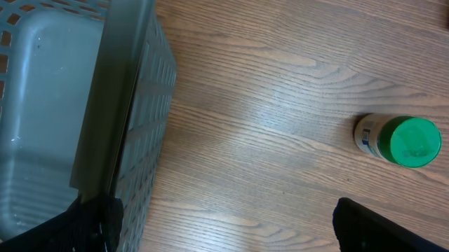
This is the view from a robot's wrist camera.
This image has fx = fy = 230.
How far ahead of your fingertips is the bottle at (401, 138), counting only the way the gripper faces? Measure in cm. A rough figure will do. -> Looks like 18 cm.
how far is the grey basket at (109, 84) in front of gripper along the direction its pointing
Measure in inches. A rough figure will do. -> About 1 in.
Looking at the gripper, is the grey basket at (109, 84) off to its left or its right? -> Left, as far as I can tell.
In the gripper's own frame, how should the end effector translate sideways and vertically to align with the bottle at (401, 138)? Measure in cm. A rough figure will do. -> It's 22 cm right and 7 cm down in the gripper's frame.
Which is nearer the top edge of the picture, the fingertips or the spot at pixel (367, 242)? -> The fingertips are closer to the top edge than the spot at pixel (367, 242).
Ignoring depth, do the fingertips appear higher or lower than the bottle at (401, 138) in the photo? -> The fingertips are lower in the photo.
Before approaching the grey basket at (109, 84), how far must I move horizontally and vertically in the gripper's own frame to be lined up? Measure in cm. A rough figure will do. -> You'd move 5 cm left and 4 cm up.
